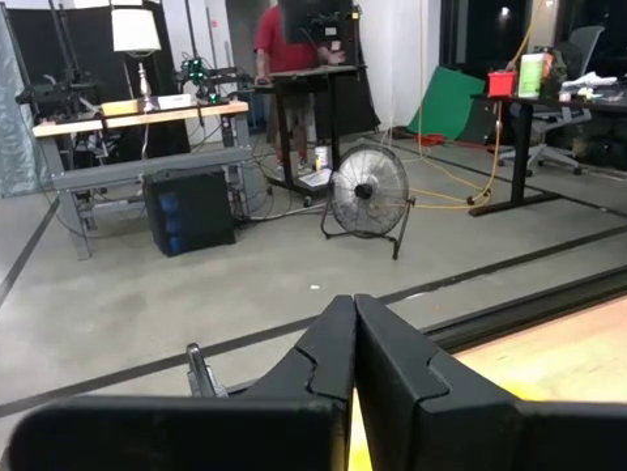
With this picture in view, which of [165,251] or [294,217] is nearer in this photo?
[165,251]

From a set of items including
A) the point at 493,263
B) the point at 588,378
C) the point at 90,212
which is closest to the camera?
the point at 588,378

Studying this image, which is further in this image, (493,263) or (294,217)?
(294,217)

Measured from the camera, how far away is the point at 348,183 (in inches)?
93.75

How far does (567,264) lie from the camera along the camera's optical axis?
2075 millimetres

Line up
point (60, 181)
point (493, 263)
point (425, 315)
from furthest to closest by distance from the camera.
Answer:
point (60, 181) → point (493, 263) → point (425, 315)

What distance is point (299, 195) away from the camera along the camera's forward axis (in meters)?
3.41

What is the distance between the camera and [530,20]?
3.52 metres

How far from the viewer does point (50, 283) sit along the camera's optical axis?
7.702 ft

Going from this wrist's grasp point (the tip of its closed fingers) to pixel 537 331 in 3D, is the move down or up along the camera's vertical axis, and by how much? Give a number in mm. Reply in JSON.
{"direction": "down", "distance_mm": 64}

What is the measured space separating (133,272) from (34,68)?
1.85m

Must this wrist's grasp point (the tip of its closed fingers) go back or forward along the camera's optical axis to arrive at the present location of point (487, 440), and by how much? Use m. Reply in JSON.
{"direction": "back", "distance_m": 0.070}

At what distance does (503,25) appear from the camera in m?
3.86

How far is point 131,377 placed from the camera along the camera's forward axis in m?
1.58

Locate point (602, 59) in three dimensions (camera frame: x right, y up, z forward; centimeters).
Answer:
(225.1, 136.7, 328.5)

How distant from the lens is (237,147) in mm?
2758

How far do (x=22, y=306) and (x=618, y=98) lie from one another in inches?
119.87

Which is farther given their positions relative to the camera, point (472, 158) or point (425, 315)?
point (472, 158)

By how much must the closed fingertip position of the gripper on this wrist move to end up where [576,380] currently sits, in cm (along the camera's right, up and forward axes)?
(18.7, -8.8, 20.4)

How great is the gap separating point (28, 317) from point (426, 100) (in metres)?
4.20

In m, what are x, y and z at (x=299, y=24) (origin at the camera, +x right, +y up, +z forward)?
(-0.097, 1.470, 2.948)

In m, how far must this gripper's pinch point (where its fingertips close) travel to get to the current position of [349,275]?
2.07

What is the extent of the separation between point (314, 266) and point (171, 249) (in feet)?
2.89

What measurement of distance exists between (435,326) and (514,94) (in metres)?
2.37

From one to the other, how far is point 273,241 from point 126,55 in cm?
145.5

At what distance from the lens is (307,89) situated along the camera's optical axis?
3149 millimetres

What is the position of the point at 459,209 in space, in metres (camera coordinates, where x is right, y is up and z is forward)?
(0.980, 0.171, 2.855)
